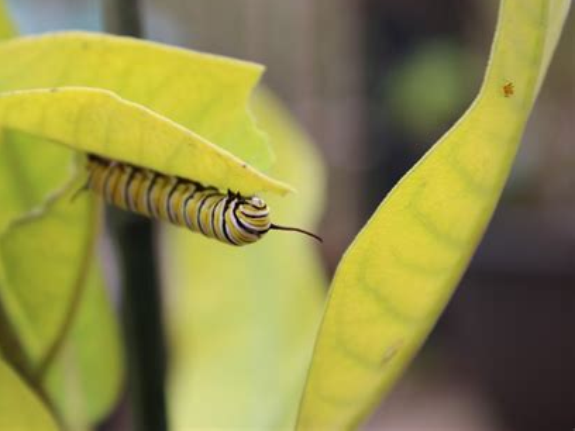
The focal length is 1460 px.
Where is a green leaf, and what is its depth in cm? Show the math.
Location: (66, 302)
Edges: (44, 206), (92, 420)
Apparent span = √((92 - 44)² + (420 - 206)²) = 219 px
Physical span ≈ 3.9 cm
Distance = focal length · physical span / apparent span = 1460 · 3.9 / 219 = 26.0 cm
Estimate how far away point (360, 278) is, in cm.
21.4
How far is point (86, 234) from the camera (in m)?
0.26
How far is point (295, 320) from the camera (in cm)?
34.1
